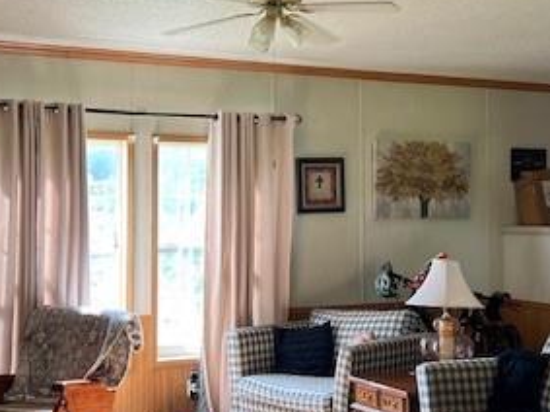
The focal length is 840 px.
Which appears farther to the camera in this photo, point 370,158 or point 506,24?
point 370,158

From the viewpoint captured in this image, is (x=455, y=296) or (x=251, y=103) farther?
(x=251, y=103)

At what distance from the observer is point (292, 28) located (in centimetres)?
372

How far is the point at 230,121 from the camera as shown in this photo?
5.65 metres

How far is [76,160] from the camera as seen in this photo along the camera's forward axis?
17.1 ft

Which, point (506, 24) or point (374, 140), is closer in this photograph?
point (506, 24)

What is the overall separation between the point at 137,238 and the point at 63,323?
82cm

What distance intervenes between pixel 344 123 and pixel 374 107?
29 cm

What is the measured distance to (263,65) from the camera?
5.93m

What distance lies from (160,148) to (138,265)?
0.79m

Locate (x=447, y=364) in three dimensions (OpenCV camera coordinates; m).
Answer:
(0.87, 0.80, 4.30)

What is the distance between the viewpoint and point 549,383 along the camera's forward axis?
4223mm

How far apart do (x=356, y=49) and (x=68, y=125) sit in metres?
1.94

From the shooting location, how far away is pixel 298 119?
5996 millimetres

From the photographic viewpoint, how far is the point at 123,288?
218 inches

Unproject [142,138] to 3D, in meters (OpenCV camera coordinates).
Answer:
(-0.87, -0.44, 5.55)

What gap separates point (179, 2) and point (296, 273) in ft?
7.80

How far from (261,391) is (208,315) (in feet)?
2.45

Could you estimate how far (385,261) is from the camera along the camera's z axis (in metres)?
6.34

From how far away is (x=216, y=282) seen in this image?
18.4 ft

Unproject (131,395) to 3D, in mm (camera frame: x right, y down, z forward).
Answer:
(-949, 1247, 5559)
